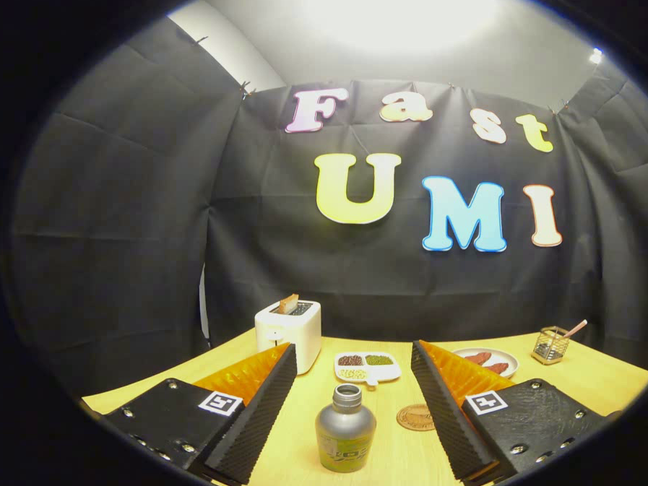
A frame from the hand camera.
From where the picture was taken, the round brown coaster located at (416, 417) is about 272 millimetres away.
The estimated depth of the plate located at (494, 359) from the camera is 410 millimetres.
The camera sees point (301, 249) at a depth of 799 millimetres.
